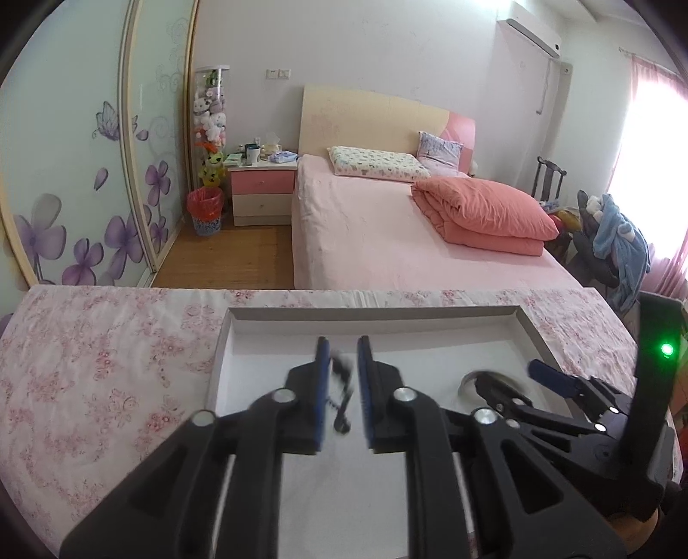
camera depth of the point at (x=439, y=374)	0.23 meters
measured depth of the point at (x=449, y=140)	1.88 meters
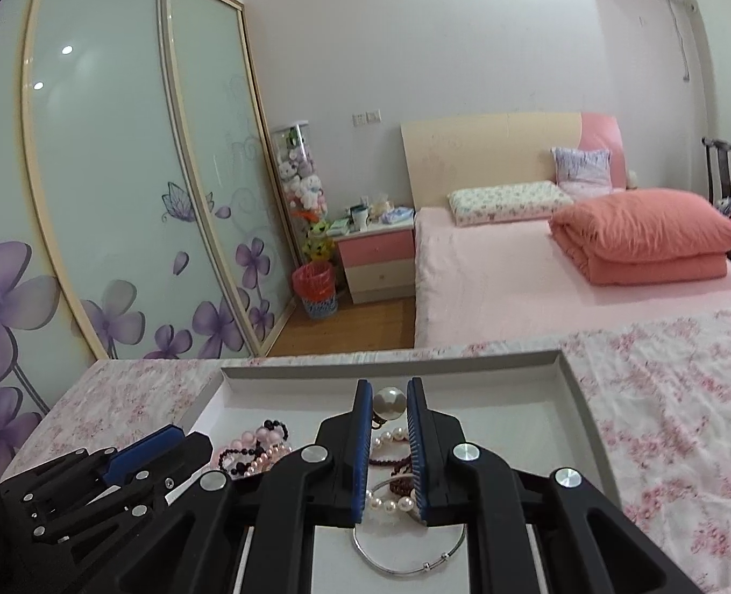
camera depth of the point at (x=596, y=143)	1.58 meters
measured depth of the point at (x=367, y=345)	1.67 meters
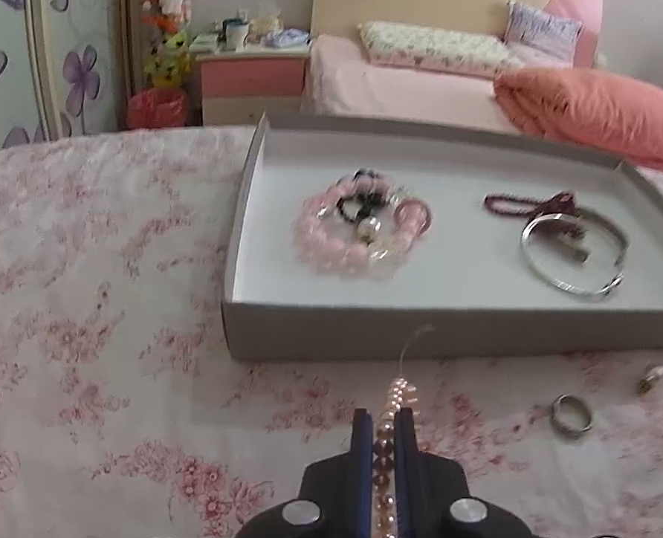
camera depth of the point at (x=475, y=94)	1.50 meters
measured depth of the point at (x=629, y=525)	0.14 meters
